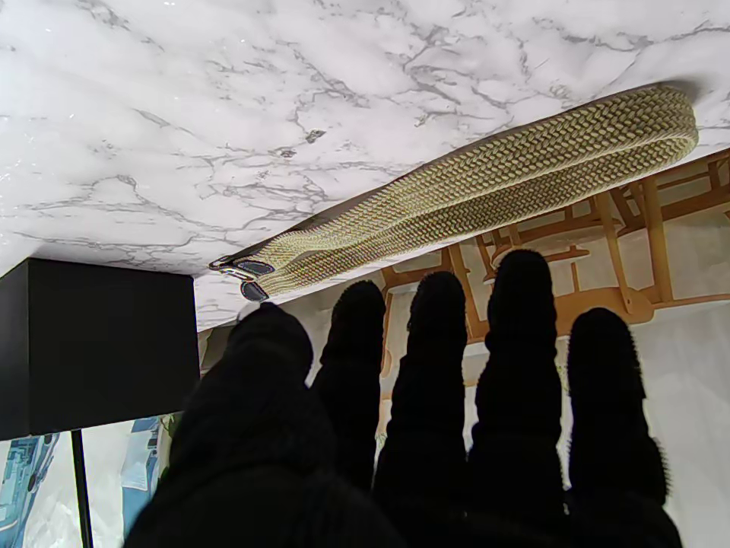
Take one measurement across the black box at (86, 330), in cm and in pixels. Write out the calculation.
Actual span: about 14.3 cm
Edge pixels: (85, 264), (88, 426)
Apparent span = sqrt((88 - 85)^2 + (426 - 264)^2) = 162 px
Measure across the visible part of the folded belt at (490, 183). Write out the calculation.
Actual span: about 43.6 cm
Edge pixels: (223, 274), (694, 114)
Apparent span = sqrt((694 - 223)^2 + (274 - 114)^2) = 497 px
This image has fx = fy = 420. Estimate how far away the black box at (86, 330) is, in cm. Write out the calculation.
Distance from the camera = focal length * actual span / apparent span = 420 * 14.3 / 162 = 37.1 cm
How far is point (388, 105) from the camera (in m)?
0.227
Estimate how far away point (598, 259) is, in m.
0.586
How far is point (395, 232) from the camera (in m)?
0.374
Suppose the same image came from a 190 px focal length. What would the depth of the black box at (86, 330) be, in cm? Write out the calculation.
Distance from the camera = focal length * actual span / apparent span = 190 * 14.3 / 162 = 16.8 cm
